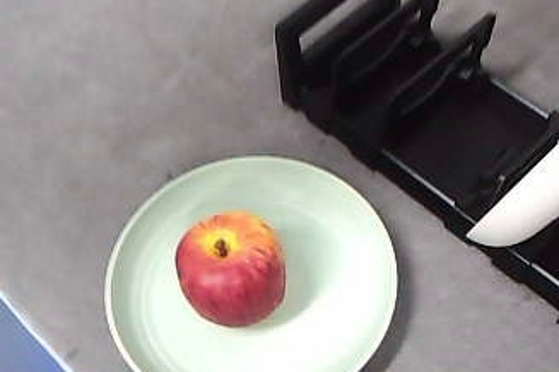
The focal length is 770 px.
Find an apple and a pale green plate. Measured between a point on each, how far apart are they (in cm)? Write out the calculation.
Apple: pixel (229, 261), depth ≈ 47.8 cm
Pale green plate: pixel (264, 369), depth ≈ 51.5 cm
Offset in the image plane ≈ 7.4 cm
Depth offset = 51.5 − 47.8 = 3.7 cm
Total distance = √(offset in the image plane² + depth offset²) = √(7.4² + 3.7²) = 8.3 cm
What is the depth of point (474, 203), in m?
0.528
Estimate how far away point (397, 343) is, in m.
0.519
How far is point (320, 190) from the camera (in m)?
0.557
